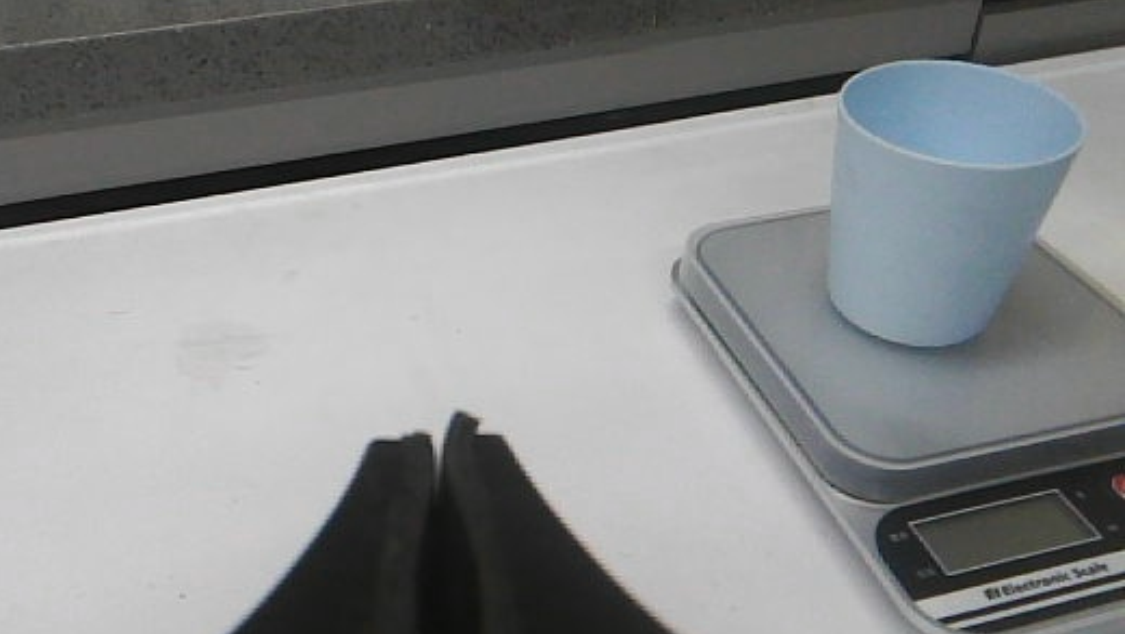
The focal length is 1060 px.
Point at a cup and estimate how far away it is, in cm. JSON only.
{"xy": [983, 130], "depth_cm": 38.5}
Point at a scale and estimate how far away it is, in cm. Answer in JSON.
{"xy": [968, 461], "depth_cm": 34.9}
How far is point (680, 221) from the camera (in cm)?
52.8
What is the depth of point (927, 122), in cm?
39.4
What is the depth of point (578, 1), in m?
0.553
